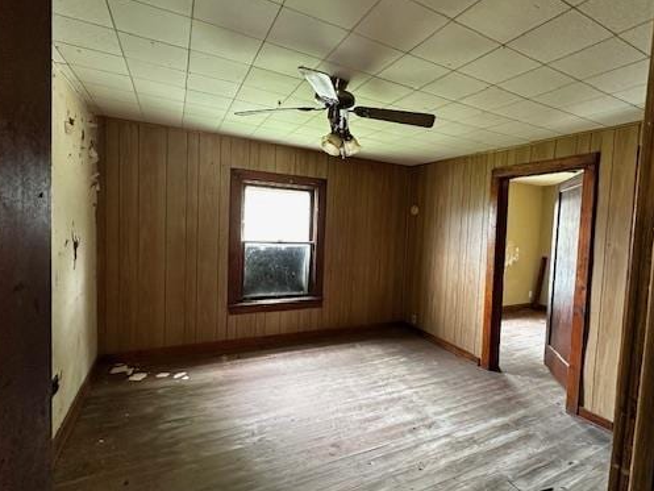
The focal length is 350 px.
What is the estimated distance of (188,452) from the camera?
7.52 feet

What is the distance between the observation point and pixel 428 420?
103 inches

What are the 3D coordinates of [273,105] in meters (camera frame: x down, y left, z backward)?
(-1.11, 0.41, -2.85)

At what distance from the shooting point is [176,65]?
2.22m

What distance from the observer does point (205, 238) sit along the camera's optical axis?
394 centimetres

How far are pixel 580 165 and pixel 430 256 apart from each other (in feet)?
7.05

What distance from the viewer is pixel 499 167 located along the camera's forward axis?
359 centimetres

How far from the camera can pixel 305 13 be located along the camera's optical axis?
1576 millimetres

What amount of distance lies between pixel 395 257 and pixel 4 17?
15.6 ft

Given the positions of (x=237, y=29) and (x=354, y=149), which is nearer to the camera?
(x=237, y=29)

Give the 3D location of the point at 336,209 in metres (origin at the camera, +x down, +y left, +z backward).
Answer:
(-0.46, -0.15, -4.57)

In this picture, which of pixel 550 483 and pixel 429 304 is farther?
pixel 429 304

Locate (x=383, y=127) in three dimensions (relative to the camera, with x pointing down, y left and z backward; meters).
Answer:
(-1.09, -0.54, -3.18)

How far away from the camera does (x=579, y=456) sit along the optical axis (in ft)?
7.14

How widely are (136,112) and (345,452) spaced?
3265mm

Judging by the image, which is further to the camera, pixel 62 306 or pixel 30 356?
pixel 62 306

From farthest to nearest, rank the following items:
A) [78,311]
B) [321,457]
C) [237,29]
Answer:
[78,311] > [321,457] > [237,29]

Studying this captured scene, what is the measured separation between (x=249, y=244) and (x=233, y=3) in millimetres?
2915

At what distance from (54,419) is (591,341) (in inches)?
153

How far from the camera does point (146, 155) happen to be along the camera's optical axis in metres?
3.64

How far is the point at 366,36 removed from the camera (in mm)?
1704

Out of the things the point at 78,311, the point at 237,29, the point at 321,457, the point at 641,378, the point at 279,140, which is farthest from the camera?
the point at 279,140

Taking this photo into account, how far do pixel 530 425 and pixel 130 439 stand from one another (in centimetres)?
287
